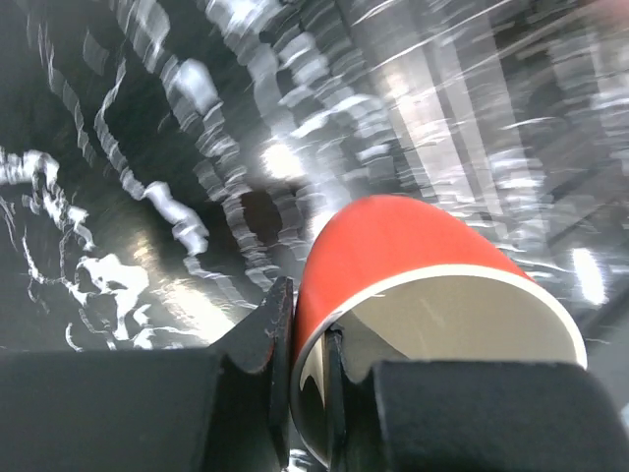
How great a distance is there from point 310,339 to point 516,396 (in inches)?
2.74

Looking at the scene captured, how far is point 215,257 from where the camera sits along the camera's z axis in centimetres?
26.9

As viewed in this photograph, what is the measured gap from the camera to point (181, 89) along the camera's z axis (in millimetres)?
243

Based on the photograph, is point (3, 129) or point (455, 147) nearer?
point (3, 129)

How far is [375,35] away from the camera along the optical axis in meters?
0.28

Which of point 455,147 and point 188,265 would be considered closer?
point 188,265

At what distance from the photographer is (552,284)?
0.38 metres

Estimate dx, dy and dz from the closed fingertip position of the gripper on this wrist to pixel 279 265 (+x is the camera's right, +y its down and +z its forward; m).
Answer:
(-0.025, 0.000, 0.136)

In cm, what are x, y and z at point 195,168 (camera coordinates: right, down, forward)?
(-8.0, -4.7, 25.4)

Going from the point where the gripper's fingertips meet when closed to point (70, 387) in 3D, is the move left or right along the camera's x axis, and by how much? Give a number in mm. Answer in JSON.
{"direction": "left", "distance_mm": 19}

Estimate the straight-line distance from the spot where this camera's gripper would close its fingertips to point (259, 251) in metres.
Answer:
0.14

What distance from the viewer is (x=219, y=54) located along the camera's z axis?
0.25 meters

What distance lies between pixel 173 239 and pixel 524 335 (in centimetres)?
21.3

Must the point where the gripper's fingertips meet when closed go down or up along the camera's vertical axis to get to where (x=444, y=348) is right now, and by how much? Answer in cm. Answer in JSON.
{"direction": "down", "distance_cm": 2.4}

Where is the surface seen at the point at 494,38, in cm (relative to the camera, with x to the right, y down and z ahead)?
(14.7, -16.5, 31.2)

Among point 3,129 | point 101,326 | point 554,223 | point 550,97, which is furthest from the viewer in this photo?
point 554,223

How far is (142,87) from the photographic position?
0.24 metres

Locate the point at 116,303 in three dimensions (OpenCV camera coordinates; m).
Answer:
(-0.132, 0.042, 0.252)

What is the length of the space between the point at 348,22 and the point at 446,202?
16.0 centimetres

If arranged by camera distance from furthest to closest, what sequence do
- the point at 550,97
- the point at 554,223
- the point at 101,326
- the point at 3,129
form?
the point at 554,223
the point at 550,97
the point at 101,326
the point at 3,129

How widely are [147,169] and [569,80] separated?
368 mm

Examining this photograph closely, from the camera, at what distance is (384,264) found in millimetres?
103

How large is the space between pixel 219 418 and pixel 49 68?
0.849 feet

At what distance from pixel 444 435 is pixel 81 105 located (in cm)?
26.5

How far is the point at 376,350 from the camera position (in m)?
0.08

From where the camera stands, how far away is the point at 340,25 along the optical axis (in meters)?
0.27
